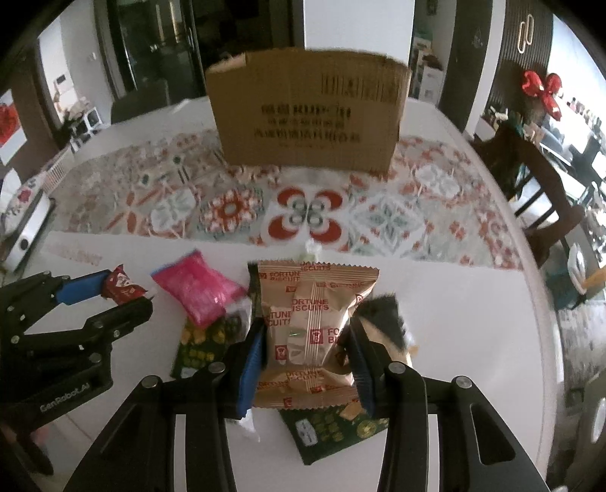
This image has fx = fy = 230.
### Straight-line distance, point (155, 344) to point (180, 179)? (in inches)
10

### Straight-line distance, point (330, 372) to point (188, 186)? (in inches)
12

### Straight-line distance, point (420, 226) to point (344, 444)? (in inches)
9

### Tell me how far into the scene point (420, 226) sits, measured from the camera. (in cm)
24

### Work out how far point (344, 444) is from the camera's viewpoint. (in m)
0.12

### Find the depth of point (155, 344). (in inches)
7

